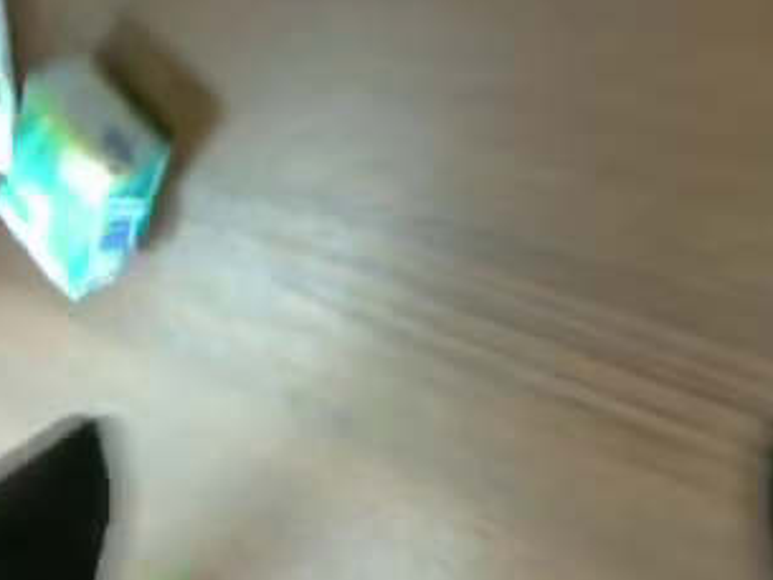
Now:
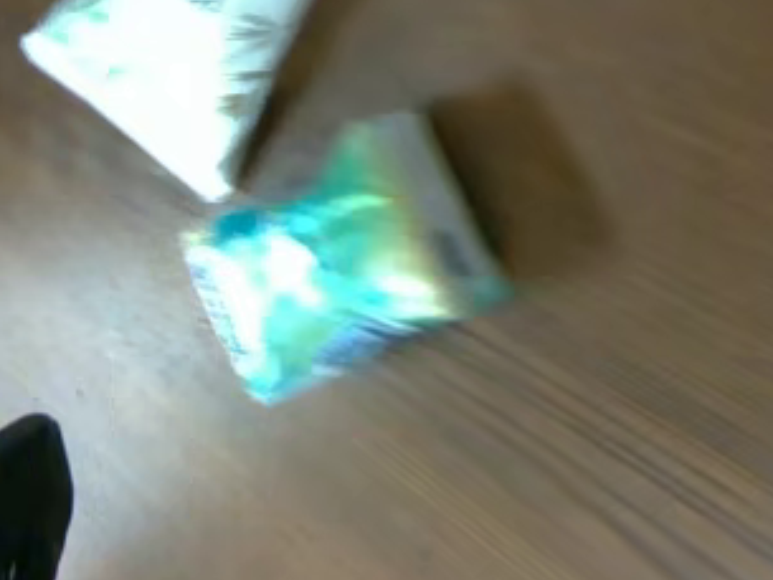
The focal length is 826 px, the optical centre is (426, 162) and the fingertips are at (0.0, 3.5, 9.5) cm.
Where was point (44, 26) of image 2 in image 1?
out of view
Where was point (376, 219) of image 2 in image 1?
[54, 132]
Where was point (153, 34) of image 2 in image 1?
out of view
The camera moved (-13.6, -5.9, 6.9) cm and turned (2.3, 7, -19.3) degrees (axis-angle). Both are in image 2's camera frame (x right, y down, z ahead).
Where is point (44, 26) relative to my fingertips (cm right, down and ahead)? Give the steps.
Same point in image 1: out of view, so can't triangulate
Depth ≈ 24.5 cm
Right of the camera = (x − centre x) × depth ÷ focal length = (44 − 426) × 24.5 ÷ 826 = -11.3 cm
Down from the camera = (y − centre y) × depth ÷ focal length = (26 − 162) × 24.5 ÷ 826 = -4.0 cm
Offset = (right, down, depth) − fingertips = (-11.3, -4.0, 24.5) − (0.0, 3.5, 9.5) = (-11.3, -7.5, 15.0) cm
Between the fingers? no
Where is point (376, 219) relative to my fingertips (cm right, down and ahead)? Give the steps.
Same point in image 1: (54, 132)
Lens distortion: small
With the camera's turn undone = (54, 132) rotated by (-2.3, -7, 19.3) degrees = (-44, 18)
Parallax in x = -44 − 376 = -420 px
Pixels from centre = -44 − 426 = -470 px
Depth = (focal length × move right − pixels from centre × move ahead) ÷ parallax = (826 × (-13.6) − (-470) × 6.9) ÷ (-420) = (-11233.6 − (-3243)) ÷ (-420) = -7990.6 ÷ (-420) = 19.0 cm
Right of the camera = (x − centre x) × depth ÷ focal length = (376 − 426) × 19.0 ÷ 826 = -1.2 cm
Down from the camera = (y − centre y) × depth ÷ focal length = (219 − 162) × 19.0 ÷ 826 = 1.3 cm
Offset = (right, down, depth) − fingertips = (-1.2, 1.3, 19.0) − (0.0, 3.5, 9.5) = (-1.2, -2.2, 9.5) cm
Between the fingers? no
